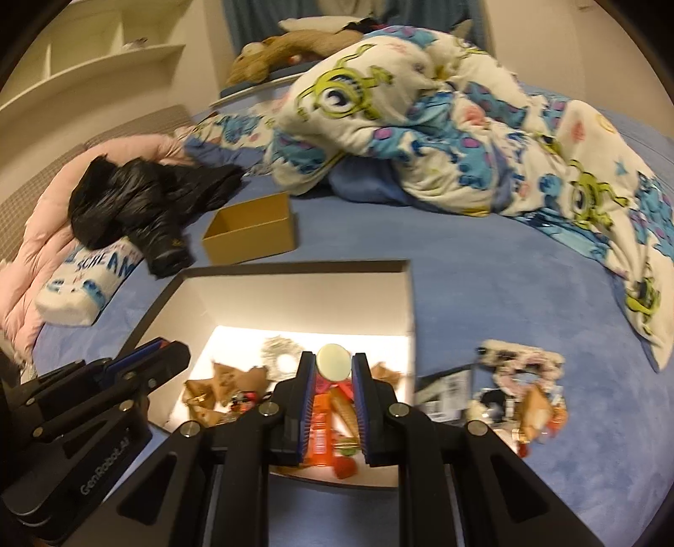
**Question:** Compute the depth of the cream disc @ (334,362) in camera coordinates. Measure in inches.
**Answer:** 4.9 inches

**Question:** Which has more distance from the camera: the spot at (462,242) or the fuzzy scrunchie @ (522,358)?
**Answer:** The spot at (462,242)

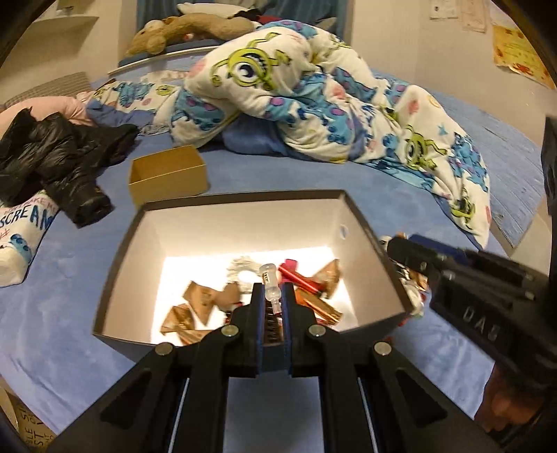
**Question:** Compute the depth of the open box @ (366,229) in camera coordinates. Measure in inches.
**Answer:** 10.0 inches

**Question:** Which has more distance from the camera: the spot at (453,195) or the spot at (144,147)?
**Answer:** The spot at (144,147)

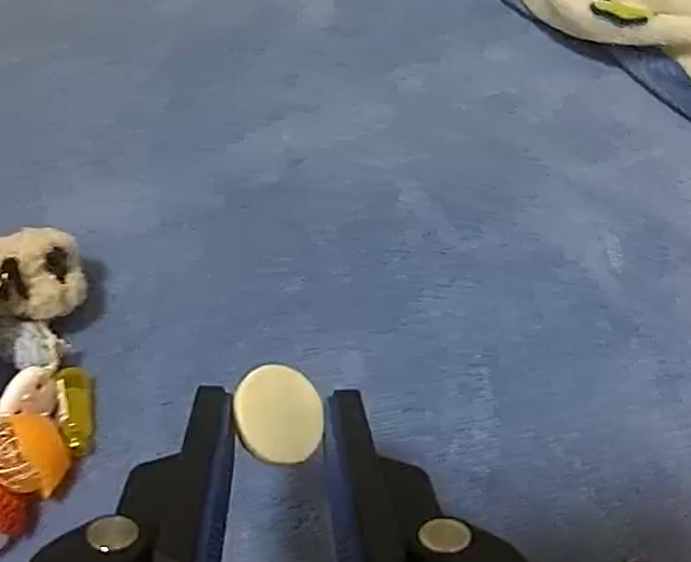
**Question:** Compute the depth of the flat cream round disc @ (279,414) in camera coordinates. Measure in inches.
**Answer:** 4.9 inches

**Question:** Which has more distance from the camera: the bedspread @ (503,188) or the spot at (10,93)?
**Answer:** The spot at (10,93)

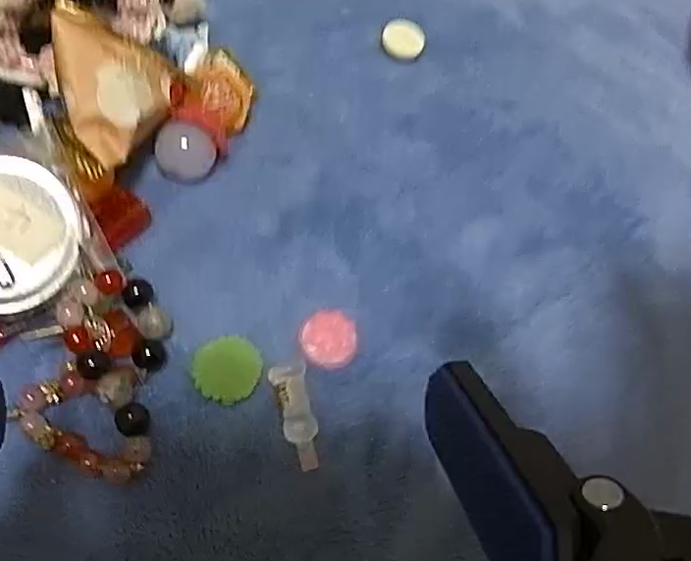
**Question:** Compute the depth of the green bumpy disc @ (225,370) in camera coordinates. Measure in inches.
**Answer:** 6.8 inches

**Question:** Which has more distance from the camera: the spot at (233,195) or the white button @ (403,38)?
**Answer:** The white button @ (403,38)

